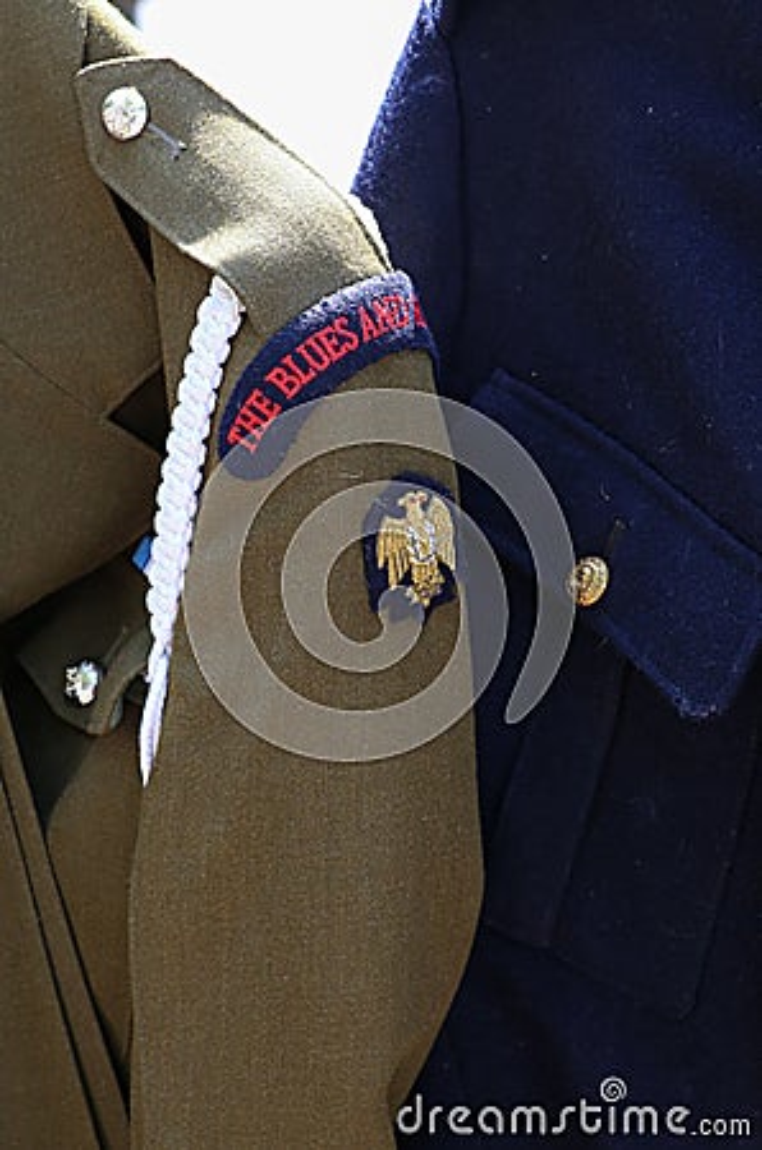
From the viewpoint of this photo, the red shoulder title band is 118 centimeters away.
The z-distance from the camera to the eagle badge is 120 centimeters.
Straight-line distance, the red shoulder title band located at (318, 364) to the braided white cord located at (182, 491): 8 centimeters.
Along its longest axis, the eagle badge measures 5 centimeters.
